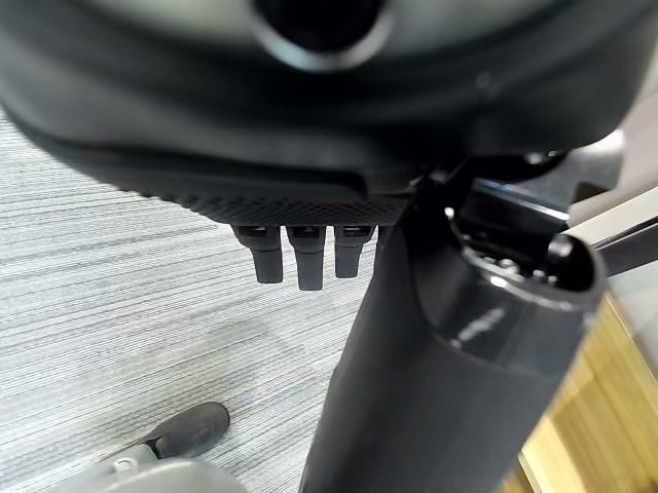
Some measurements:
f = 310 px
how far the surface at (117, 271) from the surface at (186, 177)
approximately 54.1 centimetres
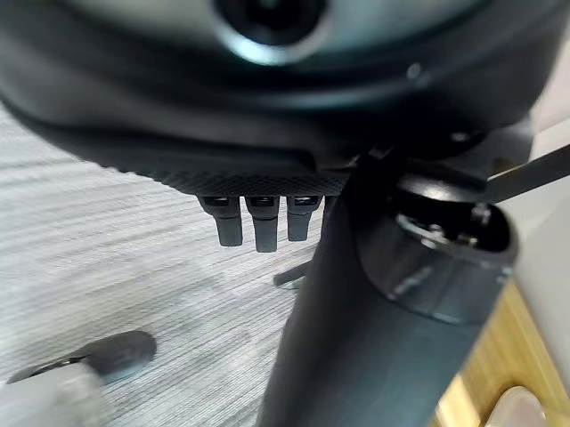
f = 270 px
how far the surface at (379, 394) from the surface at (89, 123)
approximately 8.2 centimetres
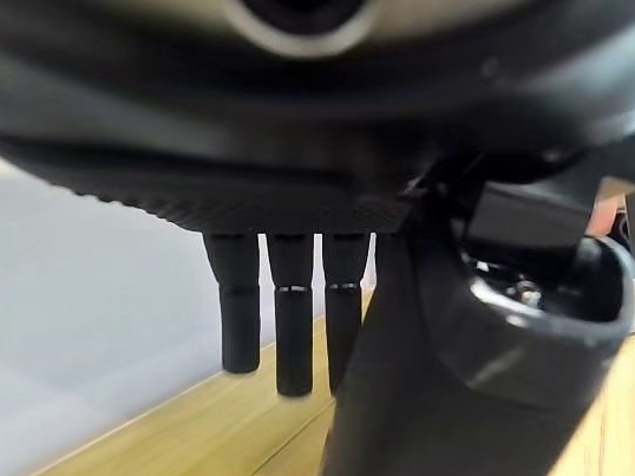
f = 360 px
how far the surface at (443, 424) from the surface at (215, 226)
approximately 5.8 centimetres
